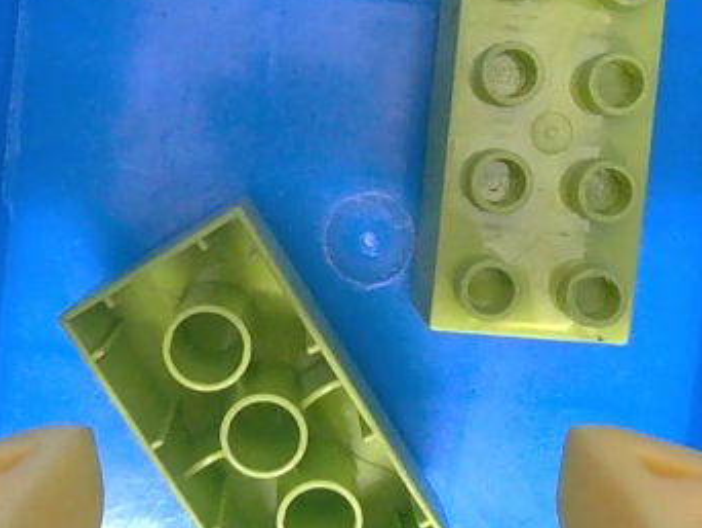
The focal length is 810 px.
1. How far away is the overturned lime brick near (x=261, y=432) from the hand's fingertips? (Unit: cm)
3.3
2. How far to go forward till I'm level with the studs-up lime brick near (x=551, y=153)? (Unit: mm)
42
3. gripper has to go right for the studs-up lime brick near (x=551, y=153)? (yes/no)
yes
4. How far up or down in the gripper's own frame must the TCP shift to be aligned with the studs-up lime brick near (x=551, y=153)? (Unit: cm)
2.2 up
